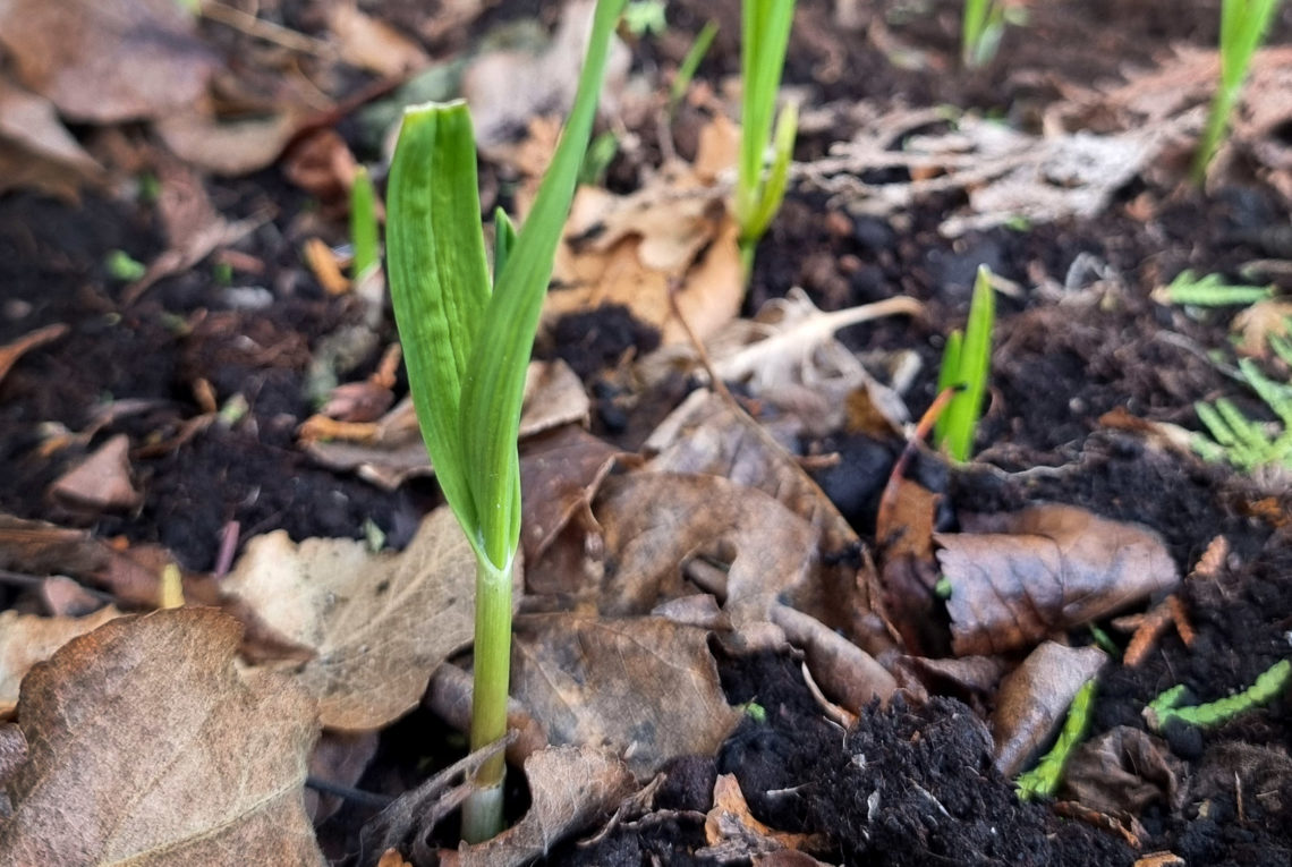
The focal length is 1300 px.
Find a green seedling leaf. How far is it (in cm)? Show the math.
Pixel: (439, 283)
Endpoints: (431, 104), (477, 546)
Apparent span = sqrt((477 - 431)^2 + (546 - 104)^2) = 444 px
Actual span ≈ 4.9 cm
Depth = focal length * actual span / apparent span = 1300 * 4.9 / 444 = 14.3 cm
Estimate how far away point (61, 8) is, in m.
0.289
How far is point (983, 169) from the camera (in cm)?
29.4
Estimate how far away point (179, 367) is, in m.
0.241
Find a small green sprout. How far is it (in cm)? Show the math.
Pixel: (967, 371)
Endpoints: (951, 457), (985, 265)
Apparent span = sqrt((985 - 951)^2 + (457 - 265)^2) = 195 px
Actual span ≈ 3.2 cm
Depth = focal length * actual span / apparent span = 1300 * 3.2 / 195 = 21.3 cm
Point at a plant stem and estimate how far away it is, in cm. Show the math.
Pixel: (489, 697)
Endpoints: (483, 839), (494, 564)
Apparent span = sqrt((494 - 483)^2 + (839 - 564)^2) = 275 px
Actual span ≈ 3.4 cm
Depth = focal length * actual span / apparent span = 1300 * 3.4 / 275 = 16.1 cm
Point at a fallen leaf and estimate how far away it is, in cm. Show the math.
Pixel: (363, 615)
Endpoints: (227, 592), (472, 623)
Apparent span = sqrt((472 - 227)^2 + (623 - 592)^2) = 247 px
Actual span ≈ 3.6 cm
Depth = focal length * actual span / apparent span = 1300 * 3.6 / 247 = 18.9 cm
